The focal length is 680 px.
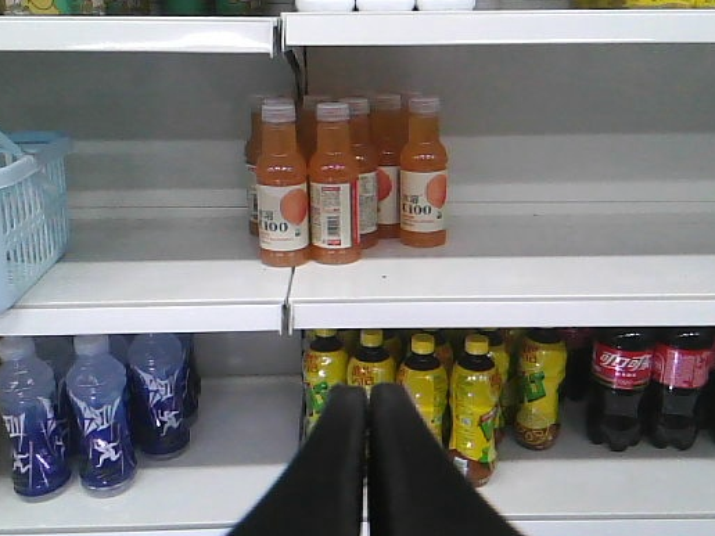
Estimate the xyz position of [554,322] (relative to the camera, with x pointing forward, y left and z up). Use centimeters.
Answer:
(76.6, -22.0, -6.0)

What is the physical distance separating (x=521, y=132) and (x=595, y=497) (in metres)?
0.536

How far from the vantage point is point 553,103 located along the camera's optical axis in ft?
3.407

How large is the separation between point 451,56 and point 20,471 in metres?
0.818

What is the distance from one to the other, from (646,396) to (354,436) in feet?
3.262

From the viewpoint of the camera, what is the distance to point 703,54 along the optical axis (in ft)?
3.314

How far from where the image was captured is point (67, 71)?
3.315 ft

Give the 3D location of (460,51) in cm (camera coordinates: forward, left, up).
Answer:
(101.5, -15.2, 32.1)

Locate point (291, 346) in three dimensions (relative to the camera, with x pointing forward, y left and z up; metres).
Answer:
(1.179, 0.113, -0.136)

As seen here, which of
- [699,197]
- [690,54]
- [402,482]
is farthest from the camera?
[699,197]

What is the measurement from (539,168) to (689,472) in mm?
487

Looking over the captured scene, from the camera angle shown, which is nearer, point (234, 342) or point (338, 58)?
point (338, 58)

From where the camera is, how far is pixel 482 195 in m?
1.084

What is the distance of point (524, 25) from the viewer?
65.2 cm

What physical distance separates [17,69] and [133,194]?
0.775ft

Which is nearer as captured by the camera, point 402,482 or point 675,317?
point 402,482

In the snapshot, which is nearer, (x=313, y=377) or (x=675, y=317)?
(x=675, y=317)

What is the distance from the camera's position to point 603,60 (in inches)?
40.02

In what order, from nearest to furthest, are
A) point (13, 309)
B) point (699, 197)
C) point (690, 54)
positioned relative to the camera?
point (13, 309)
point (690, 54)
point (699, 197)

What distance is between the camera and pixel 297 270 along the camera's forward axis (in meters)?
0.850

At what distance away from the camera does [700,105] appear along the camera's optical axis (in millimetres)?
1036

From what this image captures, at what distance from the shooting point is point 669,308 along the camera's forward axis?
0.763 metres

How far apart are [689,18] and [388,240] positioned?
1.511 ft
